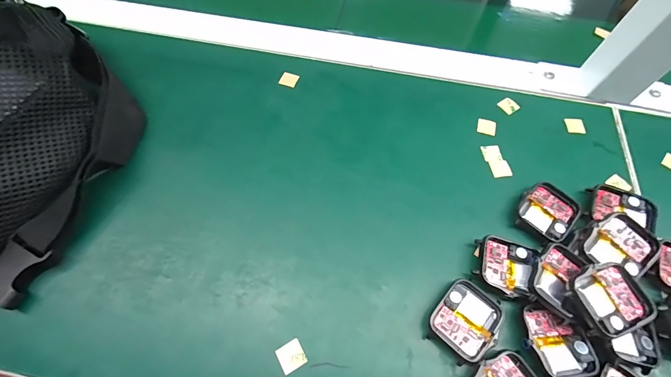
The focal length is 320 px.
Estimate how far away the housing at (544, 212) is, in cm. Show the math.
Endpoints: (520, 196), (572, 228)
Actual size ~ 4.6 cm
Size in the image = sqrt((572 - 520)**2 + (228 - 196)**2) = 61 px
Distance from the camera = focal length * actual size / size in the image = 320 * 4.6 / 61 = 24.1 cm
